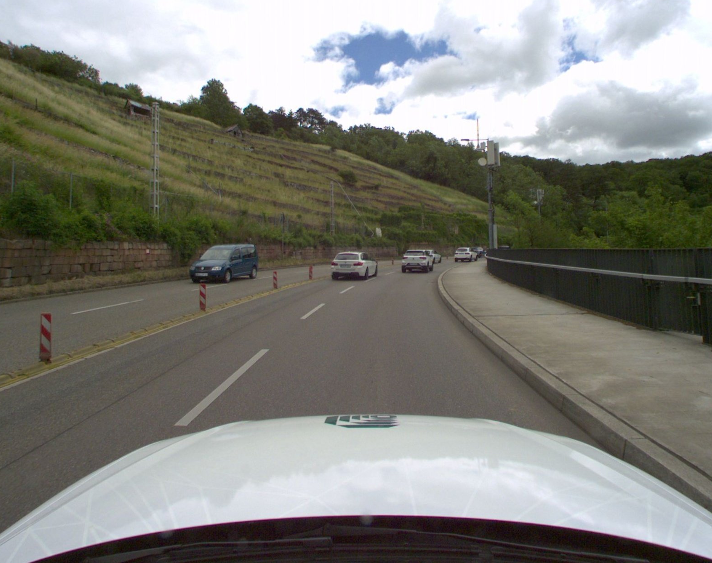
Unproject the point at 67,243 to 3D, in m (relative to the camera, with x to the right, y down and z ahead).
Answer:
(-10.11, -1.36, 15.33)

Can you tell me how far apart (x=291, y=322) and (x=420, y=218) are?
68544mm

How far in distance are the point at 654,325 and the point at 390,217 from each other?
2392 inches

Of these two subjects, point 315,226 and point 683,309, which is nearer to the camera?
point 683,309

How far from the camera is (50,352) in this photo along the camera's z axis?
22.7 ft

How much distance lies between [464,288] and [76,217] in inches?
565

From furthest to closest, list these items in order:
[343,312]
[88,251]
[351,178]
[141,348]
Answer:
[351,178]
[88,251]
[343,312]
[141,348]

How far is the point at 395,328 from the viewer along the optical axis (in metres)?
8.76

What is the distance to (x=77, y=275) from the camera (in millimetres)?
16177

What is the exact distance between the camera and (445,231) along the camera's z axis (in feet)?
259

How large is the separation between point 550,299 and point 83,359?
10.2m

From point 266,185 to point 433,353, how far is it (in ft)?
190

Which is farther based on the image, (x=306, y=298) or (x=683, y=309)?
(x=306, y=298)

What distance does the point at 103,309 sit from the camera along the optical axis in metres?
11.8

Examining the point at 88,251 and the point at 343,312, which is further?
the point at 88,251

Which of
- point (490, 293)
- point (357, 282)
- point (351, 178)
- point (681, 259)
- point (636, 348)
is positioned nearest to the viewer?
point (636, 348)

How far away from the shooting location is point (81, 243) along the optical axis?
16009mm

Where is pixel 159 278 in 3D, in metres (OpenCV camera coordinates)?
(-9.10, -0.17, 20.35)

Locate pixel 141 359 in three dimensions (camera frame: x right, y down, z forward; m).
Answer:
(-3.09, 1.09, 6.43)

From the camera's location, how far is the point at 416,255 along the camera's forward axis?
28804 mm

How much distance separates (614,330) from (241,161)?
7014 cm

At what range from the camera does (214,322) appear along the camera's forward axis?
31.5 feet

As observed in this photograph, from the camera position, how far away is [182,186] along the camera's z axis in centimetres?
3303
